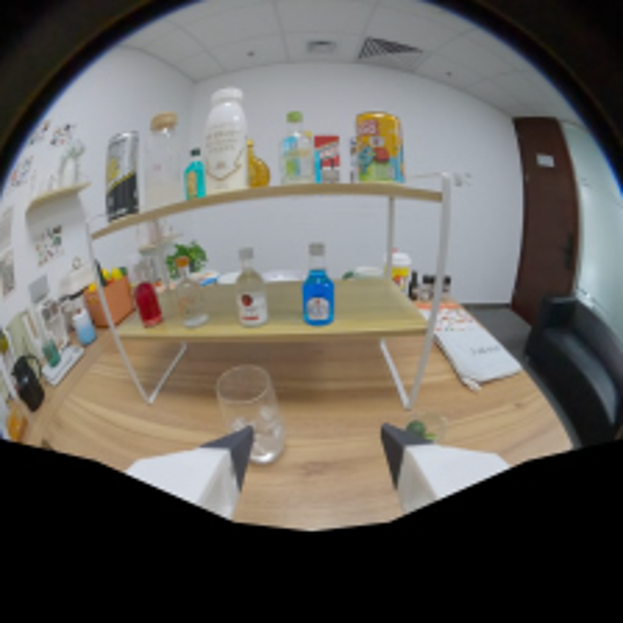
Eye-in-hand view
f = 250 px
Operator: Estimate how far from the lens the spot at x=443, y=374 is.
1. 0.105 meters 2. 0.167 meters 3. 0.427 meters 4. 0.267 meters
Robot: 3
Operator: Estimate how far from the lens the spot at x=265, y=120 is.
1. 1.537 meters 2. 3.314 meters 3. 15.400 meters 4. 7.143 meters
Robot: 1
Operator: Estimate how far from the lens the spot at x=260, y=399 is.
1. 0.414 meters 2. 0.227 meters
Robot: 2
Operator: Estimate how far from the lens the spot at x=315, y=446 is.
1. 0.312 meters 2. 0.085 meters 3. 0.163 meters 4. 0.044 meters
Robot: 1
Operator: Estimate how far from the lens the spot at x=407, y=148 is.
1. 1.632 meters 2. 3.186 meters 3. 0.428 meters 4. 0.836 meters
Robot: 1
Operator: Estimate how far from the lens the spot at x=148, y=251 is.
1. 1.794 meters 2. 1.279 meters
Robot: 2
